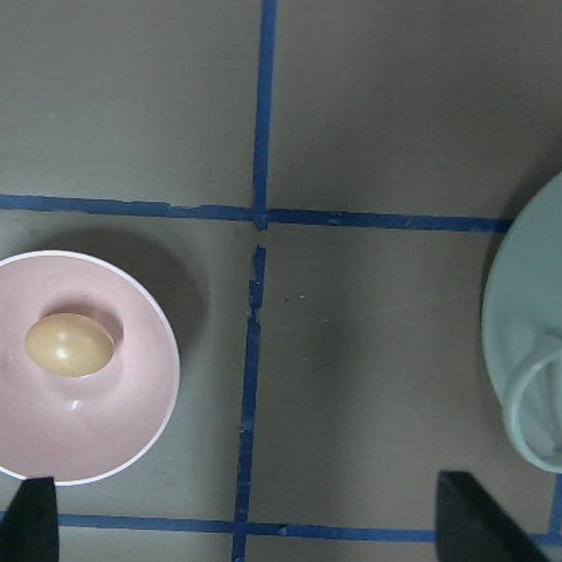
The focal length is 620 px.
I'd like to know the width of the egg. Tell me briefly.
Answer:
Maybe 0.058 metres.
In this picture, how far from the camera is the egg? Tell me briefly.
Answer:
The egg sits about 0.405 metres away.
